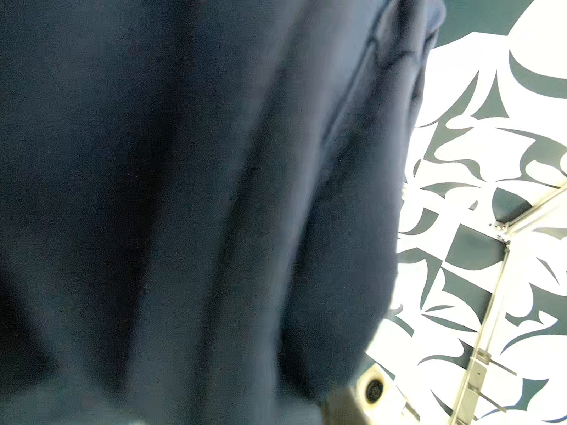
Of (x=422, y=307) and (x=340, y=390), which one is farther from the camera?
(x=422, y=307)

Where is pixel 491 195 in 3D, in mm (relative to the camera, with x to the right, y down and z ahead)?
(557, -42, 587)

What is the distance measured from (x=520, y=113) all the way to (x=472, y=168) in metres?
0.176

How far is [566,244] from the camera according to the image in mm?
553

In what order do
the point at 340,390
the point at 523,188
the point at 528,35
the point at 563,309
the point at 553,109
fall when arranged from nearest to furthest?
the point at 340,390 < the point at 528,35 < the point at 553,109 < the point at 523,188 < the point at 563,309

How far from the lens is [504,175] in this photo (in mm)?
514

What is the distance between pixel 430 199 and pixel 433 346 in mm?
401

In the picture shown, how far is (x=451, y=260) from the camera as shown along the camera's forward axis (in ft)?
2.201

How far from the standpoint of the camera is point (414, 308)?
0.658 m

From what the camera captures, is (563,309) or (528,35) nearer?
(528,35)

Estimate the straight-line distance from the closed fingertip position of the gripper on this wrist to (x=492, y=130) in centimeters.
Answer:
58.7

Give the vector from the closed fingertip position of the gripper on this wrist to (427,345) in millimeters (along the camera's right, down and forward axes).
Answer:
(383, 289, 525)

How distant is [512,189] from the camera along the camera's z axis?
52.9 cm

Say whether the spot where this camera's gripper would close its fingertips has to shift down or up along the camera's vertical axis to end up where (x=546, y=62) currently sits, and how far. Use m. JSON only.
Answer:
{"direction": "up", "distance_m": 0.259}

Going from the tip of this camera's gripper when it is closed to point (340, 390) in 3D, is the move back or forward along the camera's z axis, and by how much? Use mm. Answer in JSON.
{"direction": "back", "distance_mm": 31}

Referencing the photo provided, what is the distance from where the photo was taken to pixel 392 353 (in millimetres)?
639

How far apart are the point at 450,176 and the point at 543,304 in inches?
15.40

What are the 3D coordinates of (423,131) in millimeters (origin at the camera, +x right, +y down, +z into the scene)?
(346, -188, 552)

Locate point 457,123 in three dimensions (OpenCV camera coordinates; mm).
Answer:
(381, -182, 482)

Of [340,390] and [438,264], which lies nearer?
[340,390]

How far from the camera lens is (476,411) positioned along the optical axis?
542 millimetres

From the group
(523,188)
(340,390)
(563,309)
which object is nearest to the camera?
(340,390)

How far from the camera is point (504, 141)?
45.0 cm

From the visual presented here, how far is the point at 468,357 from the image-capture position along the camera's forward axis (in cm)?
58.4

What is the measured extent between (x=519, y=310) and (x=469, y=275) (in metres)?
0.132

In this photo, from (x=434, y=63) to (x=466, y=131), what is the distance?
0.547ft

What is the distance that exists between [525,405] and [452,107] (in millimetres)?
667
